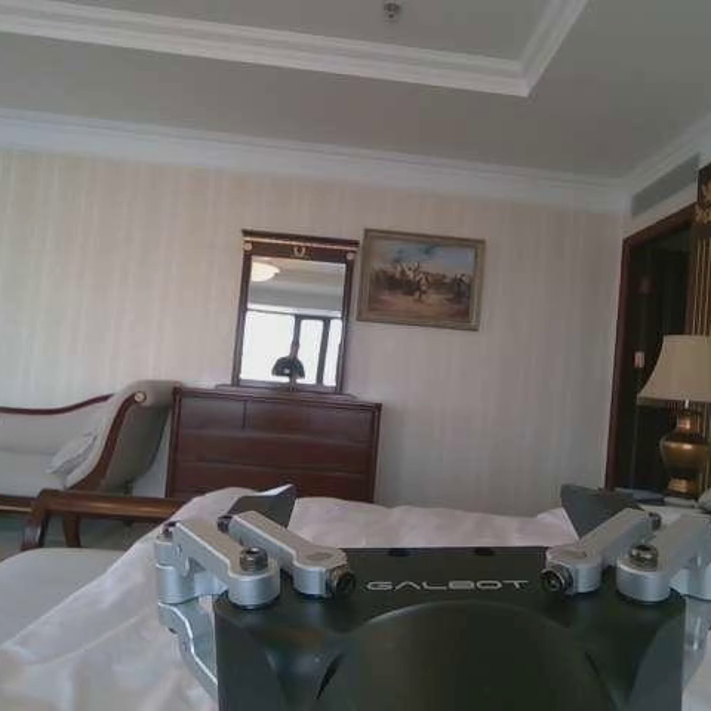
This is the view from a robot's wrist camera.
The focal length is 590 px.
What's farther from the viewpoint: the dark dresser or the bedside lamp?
The dark dresser, it's more distant.

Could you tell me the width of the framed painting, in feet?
About 2.6 feet.

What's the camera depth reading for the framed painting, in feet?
Around 12.5 feet.

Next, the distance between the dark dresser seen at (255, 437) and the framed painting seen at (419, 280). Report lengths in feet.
It's about 4.7 feet.

